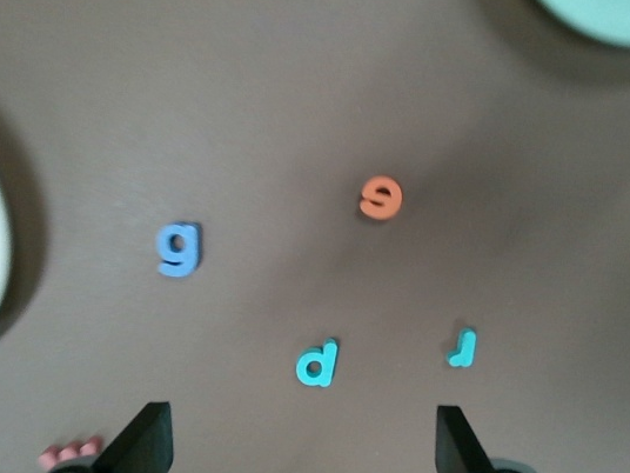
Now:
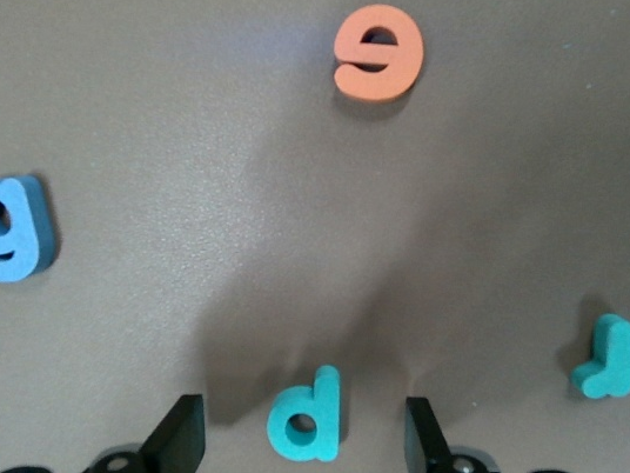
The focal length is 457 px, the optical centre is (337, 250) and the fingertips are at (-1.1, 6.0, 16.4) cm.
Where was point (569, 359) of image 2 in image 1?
[445, 347]
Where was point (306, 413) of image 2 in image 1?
[317, 361]
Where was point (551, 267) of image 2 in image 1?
[444, 303]
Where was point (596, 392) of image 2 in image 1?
[455, 363]
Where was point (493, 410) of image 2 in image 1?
[408, 369]
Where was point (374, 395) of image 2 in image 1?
[352, 355]
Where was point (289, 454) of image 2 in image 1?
[305, 382]
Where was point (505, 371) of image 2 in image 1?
[416, 350]
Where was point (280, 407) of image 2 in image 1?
[304, 357]
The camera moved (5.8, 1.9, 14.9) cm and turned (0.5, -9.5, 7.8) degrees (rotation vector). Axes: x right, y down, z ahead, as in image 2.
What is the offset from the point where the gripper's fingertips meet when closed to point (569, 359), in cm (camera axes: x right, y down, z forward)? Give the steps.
Match in image 1: (445, 347)
Lens distortion: small, but there's too little parallax to triangulate reliably
Depth by eye: about 15.0 cm
Right of the camera = (x - centre x) * depth / focal length = (569 - 337) * 15.0 / 457 = 7.6 cm
Down from the camera = (y - centre y) * depth / focal length = (359 - 250) * 15.0 / 457 = 3.6 cm
From the fingertips = (right, down, depth) - fingertips = (7.6, 3.6, 15.0) - (-1.1, 6.0, 16.4) = (8.7, -2.4, -1.4) cm
If I closed now, would that point be between the fingertips? no
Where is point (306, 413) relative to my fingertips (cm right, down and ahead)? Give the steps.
Match in image 1: (317, 361)
Lens distortion: small
With the camera's turn undone = (317, 361) rotated by (-0.5, 9.5, -7.8) degrees = (409, 363)
Shift in x = 409 - 306 = 103 px
Pixels from centre = 409 - 337 = 72 px
Depth = (focal length * move right - pixels from centre * move ahead) / shift = (457 * 5.8 - 72 * 14.9) / 103 = (2650.6 - 1072.8) / 103 = 1577.8 / 103 = 15.3 cm
Right of the camera = (x - centre x) * depth / focal length = (306 - 337) * 15.3 / 457 = -1.0 cm
Down from the camera = (y - centre y) * depth / focal length = (413 - 250) * 15.3 / 457 = 5.5 cm
From the fingertips = (right, down, depth) - fingertips = (-1.0, 5.5, 15.3) - (-1.1, 6.0, 16.4) = (0.1, -0.5, -1.1) cm
If I closed now, would that point be between the fingertips? yes
